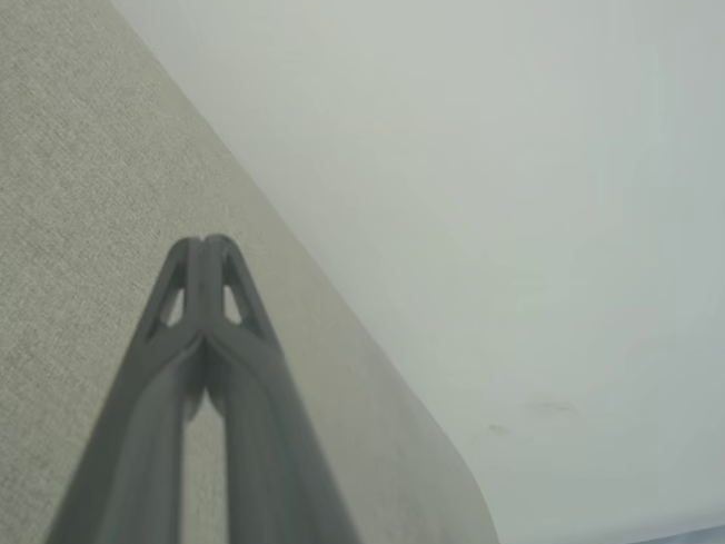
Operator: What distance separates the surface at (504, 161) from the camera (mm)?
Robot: 692
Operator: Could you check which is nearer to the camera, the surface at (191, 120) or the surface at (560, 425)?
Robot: surface at (191, 120)
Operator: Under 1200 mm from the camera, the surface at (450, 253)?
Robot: Yes
